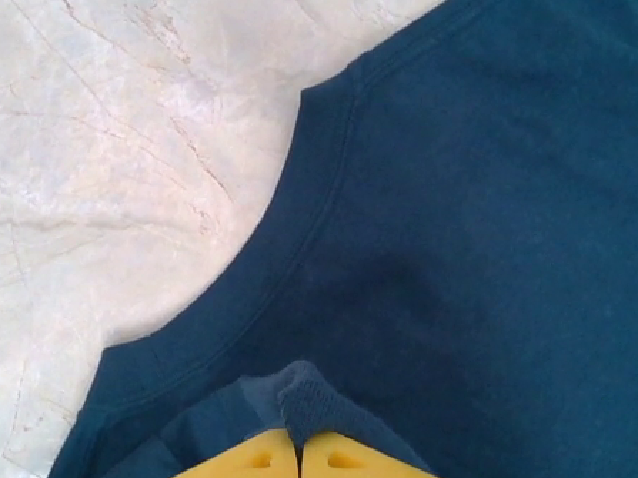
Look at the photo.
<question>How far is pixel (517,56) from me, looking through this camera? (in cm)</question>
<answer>25.0 cm</answer>
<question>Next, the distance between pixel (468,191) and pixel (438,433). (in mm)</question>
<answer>102 mm</answer>
